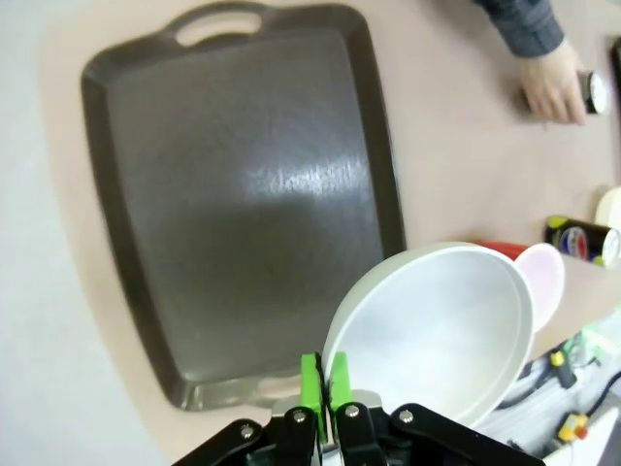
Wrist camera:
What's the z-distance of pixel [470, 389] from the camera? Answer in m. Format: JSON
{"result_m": 0.158}

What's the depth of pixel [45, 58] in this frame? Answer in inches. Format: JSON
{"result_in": 9.9}

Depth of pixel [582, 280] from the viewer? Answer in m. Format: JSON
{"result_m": 0.437}

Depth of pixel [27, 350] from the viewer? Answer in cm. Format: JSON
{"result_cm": 31.1}

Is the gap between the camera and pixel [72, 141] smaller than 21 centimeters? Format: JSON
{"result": false}

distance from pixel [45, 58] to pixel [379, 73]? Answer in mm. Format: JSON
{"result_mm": 355}

